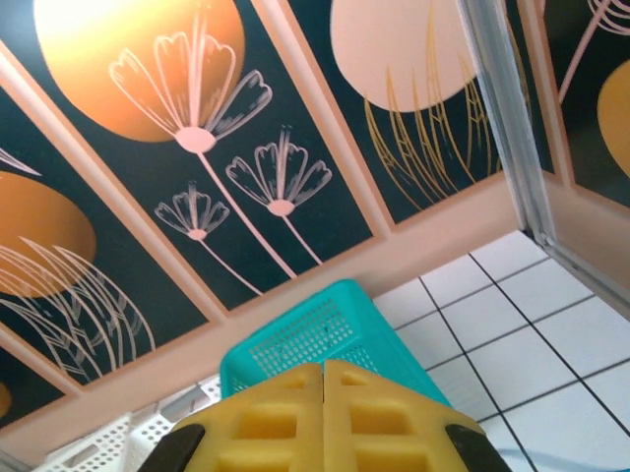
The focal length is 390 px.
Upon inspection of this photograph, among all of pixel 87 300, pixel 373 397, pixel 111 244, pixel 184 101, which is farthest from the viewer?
pixel 87 300

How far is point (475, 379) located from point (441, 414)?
0.515 metres

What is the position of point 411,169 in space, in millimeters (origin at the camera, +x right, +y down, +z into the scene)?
(162, -118, 647)

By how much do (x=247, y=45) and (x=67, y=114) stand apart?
0.274 metres

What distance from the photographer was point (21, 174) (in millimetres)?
576

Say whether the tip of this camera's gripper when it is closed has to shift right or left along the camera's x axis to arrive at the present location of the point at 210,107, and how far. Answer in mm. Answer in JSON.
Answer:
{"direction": "left", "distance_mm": 154}

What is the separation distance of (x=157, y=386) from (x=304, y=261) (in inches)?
16.53

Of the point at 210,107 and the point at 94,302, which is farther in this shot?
the point at 94,302

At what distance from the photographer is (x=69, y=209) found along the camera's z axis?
0.610 meters

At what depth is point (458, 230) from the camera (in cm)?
71.3

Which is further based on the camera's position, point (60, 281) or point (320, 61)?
point (60, 281)

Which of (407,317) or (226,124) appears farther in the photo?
(407,317)

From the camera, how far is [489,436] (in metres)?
0.454

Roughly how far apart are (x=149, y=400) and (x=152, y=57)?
67.1 centimetres

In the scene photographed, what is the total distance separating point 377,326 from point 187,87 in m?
0.430

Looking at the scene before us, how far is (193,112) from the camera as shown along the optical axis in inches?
22.26

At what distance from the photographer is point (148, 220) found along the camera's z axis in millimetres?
634

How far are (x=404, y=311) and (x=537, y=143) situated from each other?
1.123 feet

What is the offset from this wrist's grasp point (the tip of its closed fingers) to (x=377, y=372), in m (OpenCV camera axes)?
(0.095, 0.171, 0.509)

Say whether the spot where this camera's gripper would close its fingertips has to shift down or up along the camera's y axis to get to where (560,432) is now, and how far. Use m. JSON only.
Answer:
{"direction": "down", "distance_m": 0.177}

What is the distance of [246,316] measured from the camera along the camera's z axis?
74.5 centimetres

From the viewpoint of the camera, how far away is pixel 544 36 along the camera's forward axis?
46.6 cm

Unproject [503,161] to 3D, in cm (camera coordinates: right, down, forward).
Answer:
(32.0, -13.3, 65.6)

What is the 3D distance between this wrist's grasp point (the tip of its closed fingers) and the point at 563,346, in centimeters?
52.1

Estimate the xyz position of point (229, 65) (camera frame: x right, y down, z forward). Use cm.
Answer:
(-11.9, -24.5, 54.2)

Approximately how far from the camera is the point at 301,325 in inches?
25.66

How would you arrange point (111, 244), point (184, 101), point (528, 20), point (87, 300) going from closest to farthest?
point (528, 20) < point (184, 101) < point (111, 244) < point (87, 300)
